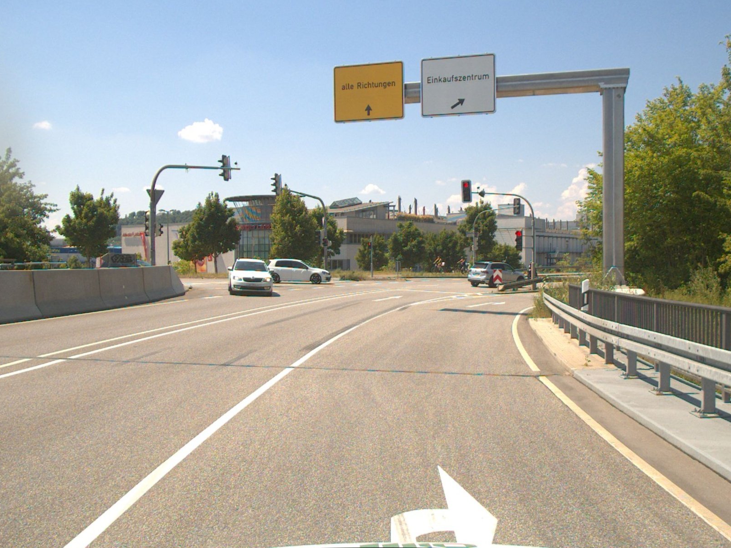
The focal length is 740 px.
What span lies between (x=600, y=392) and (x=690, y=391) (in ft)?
3.44

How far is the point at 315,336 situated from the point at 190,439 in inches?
382

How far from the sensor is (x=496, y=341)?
15.7 m

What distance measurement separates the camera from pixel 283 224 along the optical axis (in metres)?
72.1

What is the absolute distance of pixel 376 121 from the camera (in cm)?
2725

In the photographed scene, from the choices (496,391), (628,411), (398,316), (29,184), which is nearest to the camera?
(628,411)

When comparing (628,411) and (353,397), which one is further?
(353,397)

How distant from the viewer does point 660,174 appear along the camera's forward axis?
25.5 meters

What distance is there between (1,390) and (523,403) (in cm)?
624

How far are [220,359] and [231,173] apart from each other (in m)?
31.2

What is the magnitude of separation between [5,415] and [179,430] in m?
1.93

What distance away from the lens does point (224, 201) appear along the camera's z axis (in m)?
75.7

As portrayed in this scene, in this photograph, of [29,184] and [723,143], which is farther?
[29,184]

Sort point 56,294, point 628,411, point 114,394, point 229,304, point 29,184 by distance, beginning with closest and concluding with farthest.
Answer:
point 628,411 → point 114,394 → point 56,294 → point 229,304 → point 29,184

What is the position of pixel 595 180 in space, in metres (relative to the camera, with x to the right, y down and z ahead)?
(9.03, -3.52, 28.83)

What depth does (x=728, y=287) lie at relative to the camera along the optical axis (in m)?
21.2

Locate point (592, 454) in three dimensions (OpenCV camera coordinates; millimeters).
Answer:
(1940, 1472, 6281)

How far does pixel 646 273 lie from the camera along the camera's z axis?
29.1 m

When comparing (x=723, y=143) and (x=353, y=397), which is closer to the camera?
(x=353, y=397)

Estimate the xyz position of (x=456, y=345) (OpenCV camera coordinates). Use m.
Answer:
(1.83, 1.37, 14.84)

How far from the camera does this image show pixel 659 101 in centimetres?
2628

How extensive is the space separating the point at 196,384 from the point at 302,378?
4.82 feet

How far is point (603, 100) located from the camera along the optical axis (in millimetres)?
24989
